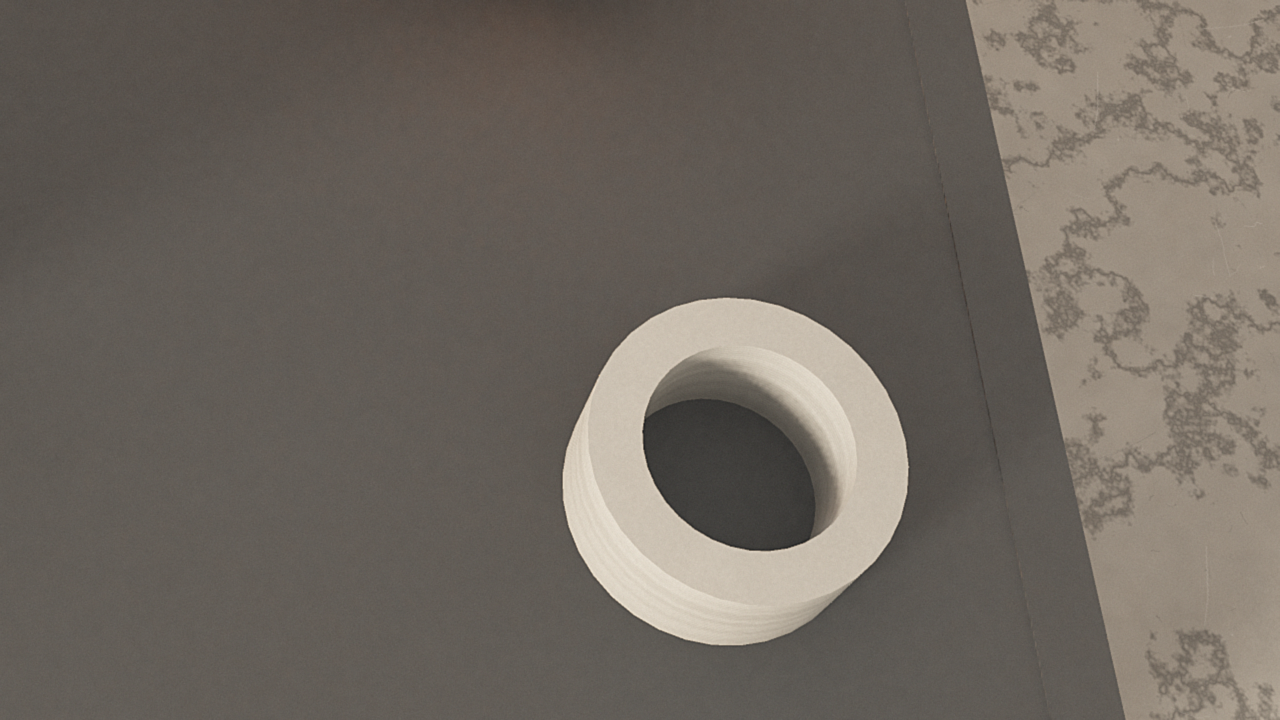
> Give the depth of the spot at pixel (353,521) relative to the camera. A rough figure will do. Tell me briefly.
Around 240 millimetres.
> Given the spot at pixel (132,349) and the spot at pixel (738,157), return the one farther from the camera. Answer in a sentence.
The spot at pixel (738,157) is further.
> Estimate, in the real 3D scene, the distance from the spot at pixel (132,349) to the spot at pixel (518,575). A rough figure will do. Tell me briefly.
Close to 66 millimetres.
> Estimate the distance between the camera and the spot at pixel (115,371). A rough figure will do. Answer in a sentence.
The spot at pixel (115,371) sits about 242 millimetres away.
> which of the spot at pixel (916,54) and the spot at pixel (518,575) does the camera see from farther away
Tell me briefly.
The spot at pixel (916,54), I'd say.
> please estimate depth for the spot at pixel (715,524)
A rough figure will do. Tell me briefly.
253 millimetres, roughly.
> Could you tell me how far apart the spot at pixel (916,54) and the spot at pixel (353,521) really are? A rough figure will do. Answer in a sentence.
I'd say 136 millimetres.
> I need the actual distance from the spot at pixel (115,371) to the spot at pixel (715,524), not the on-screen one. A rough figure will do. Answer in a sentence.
I'd say 91 millimetres.
